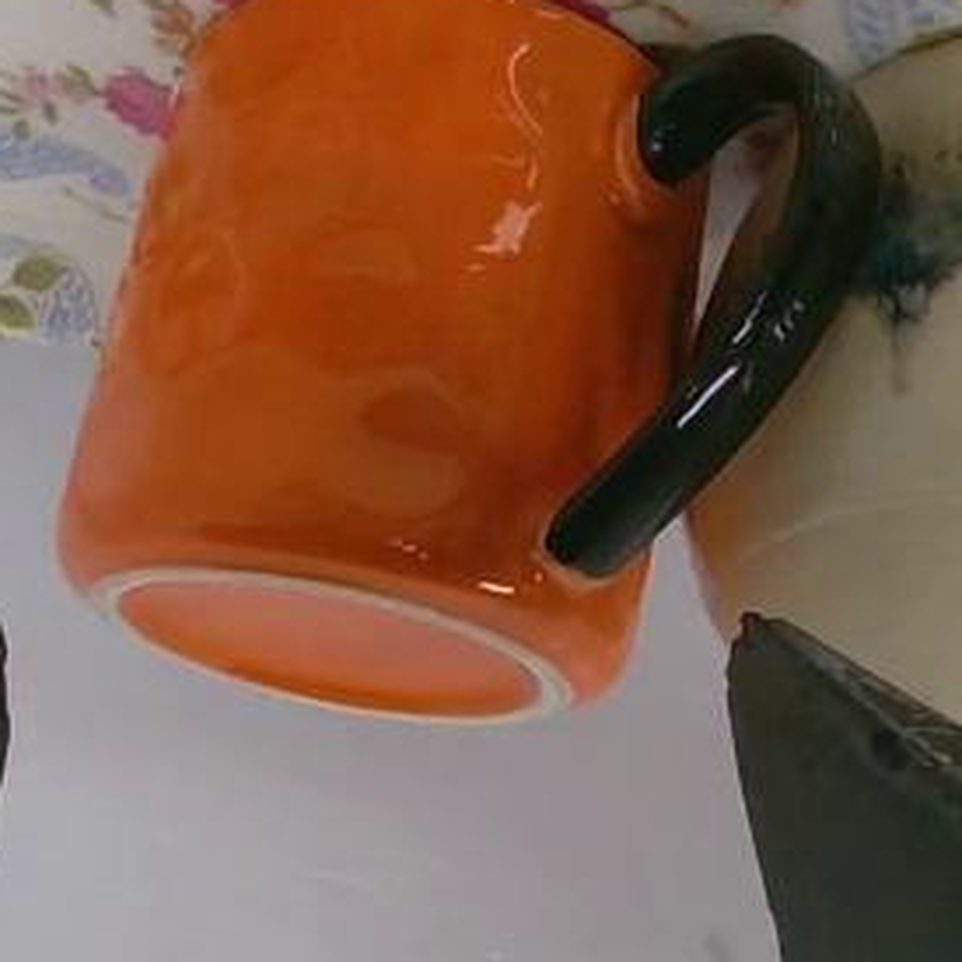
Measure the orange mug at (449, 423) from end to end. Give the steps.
Physical size ~ 10.6 cm
Endpoints: (369, 710), (564, 12)
Apparent size = sqrt((564 - 369)**2 + (710 - 12)**2) = 725 px
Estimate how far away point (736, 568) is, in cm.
17.7
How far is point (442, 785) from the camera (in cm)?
33.4
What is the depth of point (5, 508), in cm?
37.4
